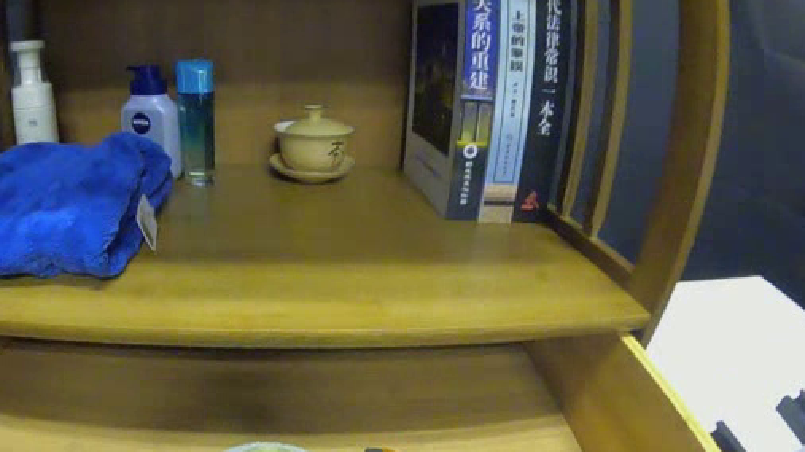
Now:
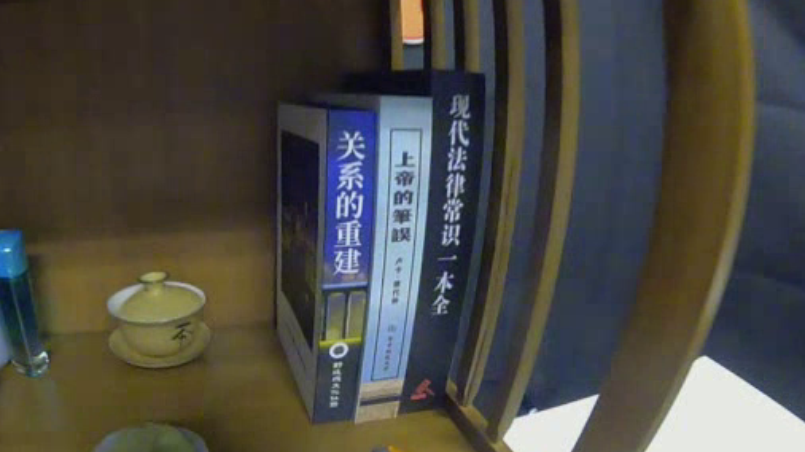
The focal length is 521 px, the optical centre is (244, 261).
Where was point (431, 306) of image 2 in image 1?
[538, 127]
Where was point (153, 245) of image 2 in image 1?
[307, 92]
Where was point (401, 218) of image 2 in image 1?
[516, 55]
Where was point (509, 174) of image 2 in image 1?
[586, 34]
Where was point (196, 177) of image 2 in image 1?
[346, 43]
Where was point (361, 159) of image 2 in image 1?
[489, 12]
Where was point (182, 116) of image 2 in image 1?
out of view
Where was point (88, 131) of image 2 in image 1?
[262, 1]
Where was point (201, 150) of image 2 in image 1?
[351, 22]
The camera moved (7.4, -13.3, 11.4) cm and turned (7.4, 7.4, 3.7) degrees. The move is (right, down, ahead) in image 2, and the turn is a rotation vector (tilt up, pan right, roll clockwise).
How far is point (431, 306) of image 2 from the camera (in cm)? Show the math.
Same point in image 1: (538, 127)
Lens distortion: too large to triangulate
Depth by eye ≈ 33.3 cm
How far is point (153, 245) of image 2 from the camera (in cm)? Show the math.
Same point in image 1: (307, 92)
Lens distortion: too large to triangulate
Depth by eye ≈ 50.0 cm
